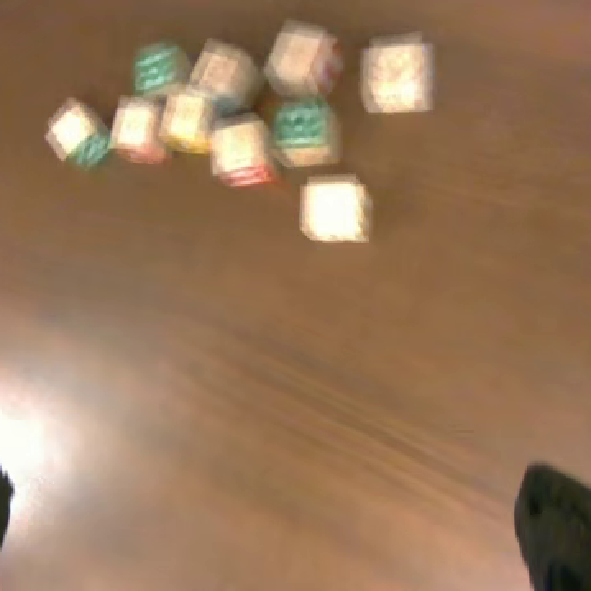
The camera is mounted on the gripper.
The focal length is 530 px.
Question: Poking the block located at (398, 56) so it drifts toward the cube located at (76, 137): left or right side, as the camera sees it?
A: right B: left
Answer: A

Question: A robot computes the horizontal offset from the block located at (398, 56) to the cube located at (76, 137) in image pixels, with x increasing rightward. Is that offset negative or positive?
A: positive B: negative
Answer: B

